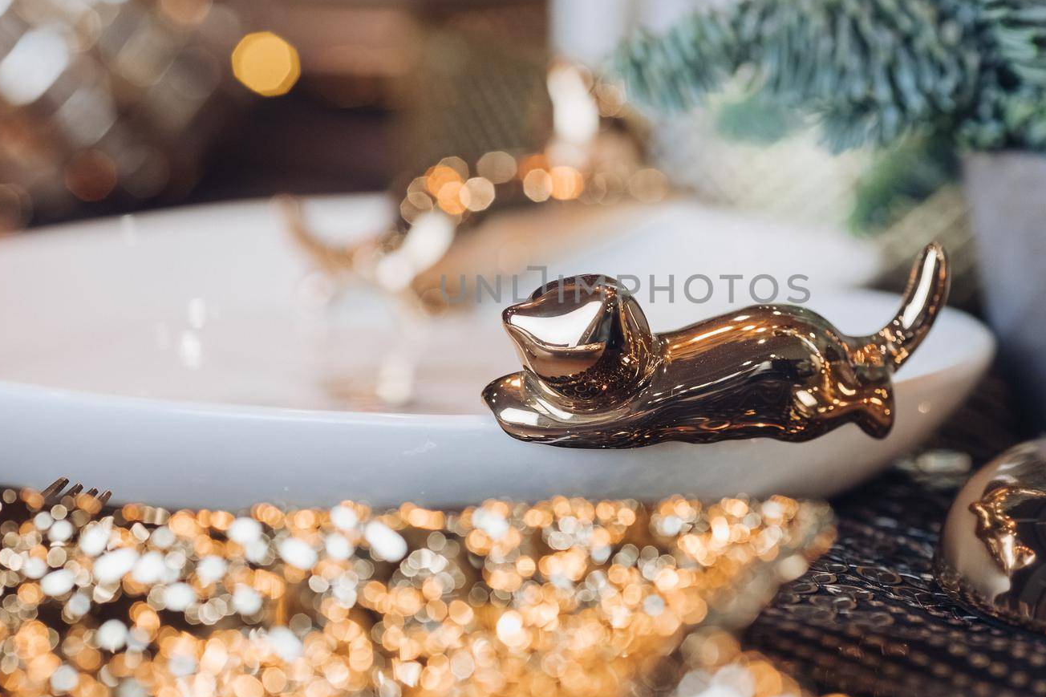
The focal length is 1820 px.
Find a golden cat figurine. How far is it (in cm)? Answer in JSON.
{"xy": [699, 366], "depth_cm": 41.1}
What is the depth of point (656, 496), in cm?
43.1
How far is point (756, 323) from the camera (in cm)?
41.6
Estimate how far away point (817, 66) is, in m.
0.495
